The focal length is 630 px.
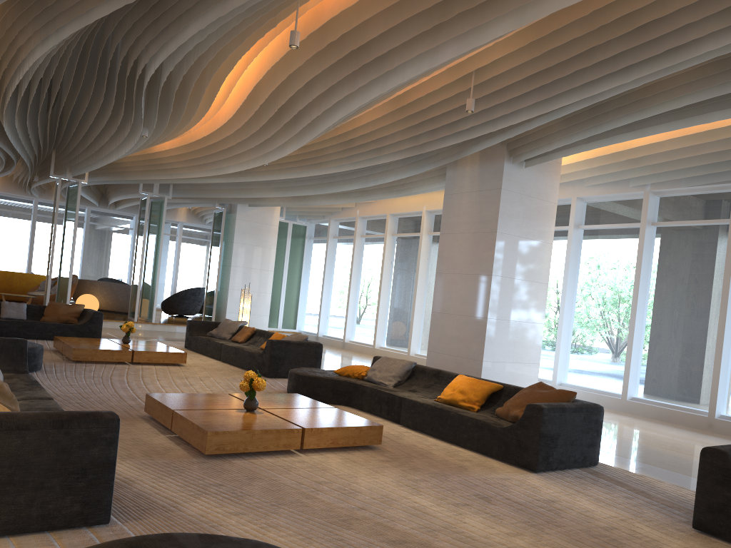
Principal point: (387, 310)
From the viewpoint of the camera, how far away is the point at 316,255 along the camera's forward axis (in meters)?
18.6

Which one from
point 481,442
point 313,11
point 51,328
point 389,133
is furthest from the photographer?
point 51,328

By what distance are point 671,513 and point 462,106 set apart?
17.2ft

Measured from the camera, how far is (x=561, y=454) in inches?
215

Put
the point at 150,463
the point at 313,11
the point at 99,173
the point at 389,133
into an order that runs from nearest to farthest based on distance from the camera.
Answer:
1. the point at 150,463
2. the point at 313,11
3. the point at 389,133
4. the point at 99,173

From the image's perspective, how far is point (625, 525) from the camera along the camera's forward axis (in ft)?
13.7

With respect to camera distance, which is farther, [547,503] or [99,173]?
[99,173]

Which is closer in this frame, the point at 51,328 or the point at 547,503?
the point at 547,503

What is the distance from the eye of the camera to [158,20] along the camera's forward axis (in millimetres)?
6145

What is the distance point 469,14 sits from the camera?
515 cm

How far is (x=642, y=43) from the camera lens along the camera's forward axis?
5.37 metres

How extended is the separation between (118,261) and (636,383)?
18.5 meters

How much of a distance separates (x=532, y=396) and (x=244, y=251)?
12385 mm

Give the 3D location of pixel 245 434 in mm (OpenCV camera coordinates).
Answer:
(-1076, 946, 4814)

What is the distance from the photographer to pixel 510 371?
947cm

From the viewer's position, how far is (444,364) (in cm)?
976

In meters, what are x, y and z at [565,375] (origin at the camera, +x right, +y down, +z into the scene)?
(3.14, 1.15, 11.16)

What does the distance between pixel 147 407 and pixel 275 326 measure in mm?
12421

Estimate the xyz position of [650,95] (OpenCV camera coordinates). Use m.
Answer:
(2.65, -2.16, 6.36)

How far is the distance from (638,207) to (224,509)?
8765mm

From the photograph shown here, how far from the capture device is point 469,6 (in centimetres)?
495

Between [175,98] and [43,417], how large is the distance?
8525 mm

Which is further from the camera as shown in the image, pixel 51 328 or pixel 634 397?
pixel 51 328
